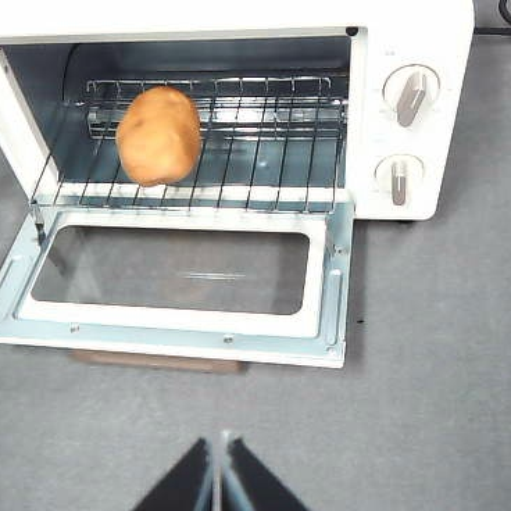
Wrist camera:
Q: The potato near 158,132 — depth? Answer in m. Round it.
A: 0.50 m.
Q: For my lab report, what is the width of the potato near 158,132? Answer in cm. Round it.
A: Around 7 cm, I'd say.
